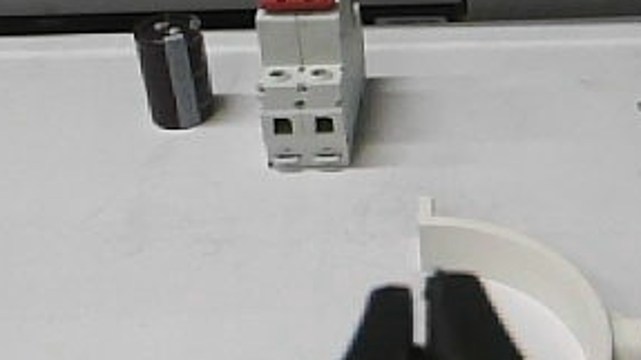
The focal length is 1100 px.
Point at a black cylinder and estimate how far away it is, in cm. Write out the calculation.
Pixel: (168, 36)
Opposite edges: (164, 14), (186, 126)
Apparent span = sqrt((186 - 164)**2 + (126 - 14)**2) = 114 px
Physical span ~ 5.2 cm
Distance = focal length * physical span / apparent span = 1100 * 5.2 / 114 = 50.2 cm
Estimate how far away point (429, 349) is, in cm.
9.9
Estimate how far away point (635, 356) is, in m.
0.341
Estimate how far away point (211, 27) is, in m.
0.602
